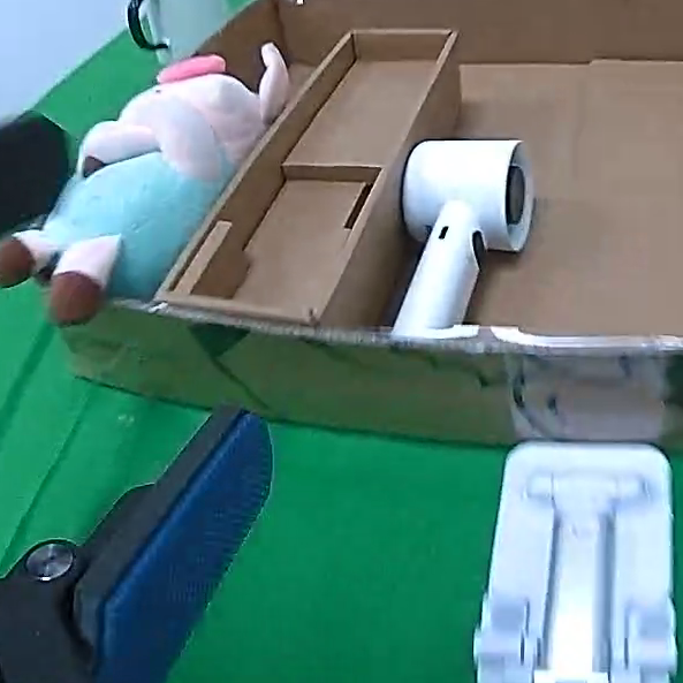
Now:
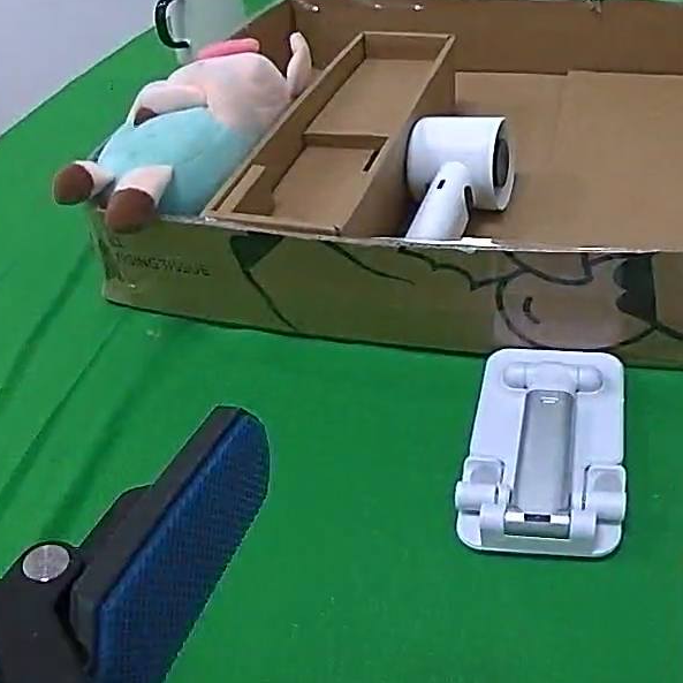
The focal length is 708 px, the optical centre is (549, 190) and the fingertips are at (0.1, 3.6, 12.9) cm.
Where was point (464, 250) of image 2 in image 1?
[472, 349]
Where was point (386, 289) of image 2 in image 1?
[381, 381]
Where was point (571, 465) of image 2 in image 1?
[611, 610]
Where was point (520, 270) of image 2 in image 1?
[542, 368]
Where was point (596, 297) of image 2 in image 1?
[636, 392]
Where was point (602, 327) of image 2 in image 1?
[644, 420]
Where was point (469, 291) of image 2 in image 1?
[480, 389]
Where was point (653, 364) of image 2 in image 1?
out of view
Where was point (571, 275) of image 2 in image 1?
[606, 373]
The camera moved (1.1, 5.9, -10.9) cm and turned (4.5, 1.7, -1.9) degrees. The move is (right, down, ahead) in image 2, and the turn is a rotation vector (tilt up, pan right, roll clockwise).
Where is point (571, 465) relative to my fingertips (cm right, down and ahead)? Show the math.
Same point in image 1: (611, 610)
Lens distortion: too large to triangulate
Depth by eye ≈ 26.9 cm
Right of the camera ≈ 0.9 cm
Down from the camera ≈ 11.1 cm
Offset = (right, down, depth) - fingertips = (0.9, 11.1, 26.9) - (0.1, 3.6, 12.9) = (0.8, 7.5, 14.0) cm
Between the fingers? no
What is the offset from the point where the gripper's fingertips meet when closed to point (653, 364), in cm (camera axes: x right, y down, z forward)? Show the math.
Same point in image 1: out of view, so can't triangulate
Depth by eye ≈ 35.4 cm
Right of the camera ≈ 5.4 cm
Down from the camera ≈ 9.0 cm
Offset = (right, down, depth) - fingertips = (5.4, 9.0, 35.4) - (0.1, 3.6, 12.9) = (5.3, 5.4, 22.5) cm
Between the fingers? no
